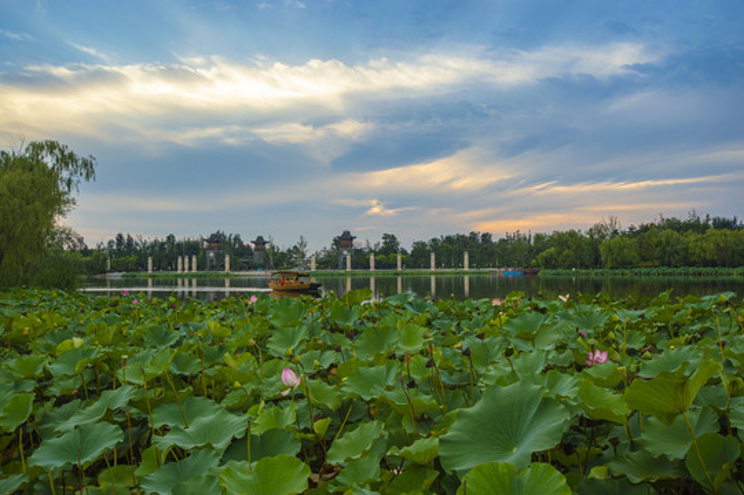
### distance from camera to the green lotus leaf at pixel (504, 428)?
approximately 1.91 m

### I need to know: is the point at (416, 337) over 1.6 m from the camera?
yes

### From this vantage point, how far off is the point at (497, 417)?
approximately 1.91 m

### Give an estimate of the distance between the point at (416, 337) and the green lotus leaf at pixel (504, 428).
approximately 0.46 m

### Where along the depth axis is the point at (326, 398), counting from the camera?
approximately 2.04 m

